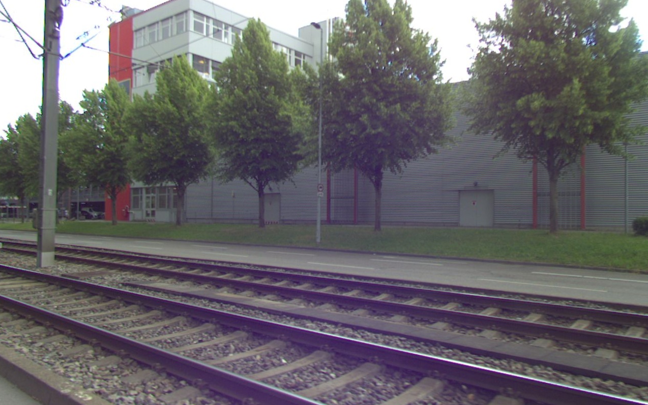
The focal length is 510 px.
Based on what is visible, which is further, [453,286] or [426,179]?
[426,179]

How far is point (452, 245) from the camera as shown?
71.2 ft

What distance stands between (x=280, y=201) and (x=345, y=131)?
17.1 m

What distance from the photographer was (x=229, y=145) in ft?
104

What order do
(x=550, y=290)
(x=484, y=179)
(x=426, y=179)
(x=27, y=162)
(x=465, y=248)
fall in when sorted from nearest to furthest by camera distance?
(x=550, y=290)
(x=465, y=248)
(x=484, y=179)
(x=426, y=179)
(x=27, y=162)

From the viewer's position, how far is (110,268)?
1310 cm

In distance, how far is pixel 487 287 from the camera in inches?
423

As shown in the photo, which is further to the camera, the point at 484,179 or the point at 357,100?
the point at 484,179

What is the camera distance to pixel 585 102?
1831cm

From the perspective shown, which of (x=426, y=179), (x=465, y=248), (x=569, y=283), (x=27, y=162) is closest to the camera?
(x=569, y=283)

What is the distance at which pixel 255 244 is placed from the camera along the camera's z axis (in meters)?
28.7

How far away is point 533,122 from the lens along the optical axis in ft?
61.8

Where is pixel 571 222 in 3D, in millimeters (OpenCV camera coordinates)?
(13622, 1031, 27532)

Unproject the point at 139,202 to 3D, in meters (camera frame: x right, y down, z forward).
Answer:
(-19.98, 0.01, 55.52)

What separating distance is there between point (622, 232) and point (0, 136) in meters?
60.1

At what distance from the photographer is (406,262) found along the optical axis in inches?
708

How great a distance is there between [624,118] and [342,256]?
38.7 feet

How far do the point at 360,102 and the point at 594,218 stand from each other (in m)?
14.0

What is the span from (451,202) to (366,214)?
21.6ft

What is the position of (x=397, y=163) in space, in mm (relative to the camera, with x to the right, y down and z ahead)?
(3648, -1908, 25018)

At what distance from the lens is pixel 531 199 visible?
28925 mm

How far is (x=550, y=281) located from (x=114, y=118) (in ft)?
135

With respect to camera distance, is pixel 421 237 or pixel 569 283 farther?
pixel 421 237
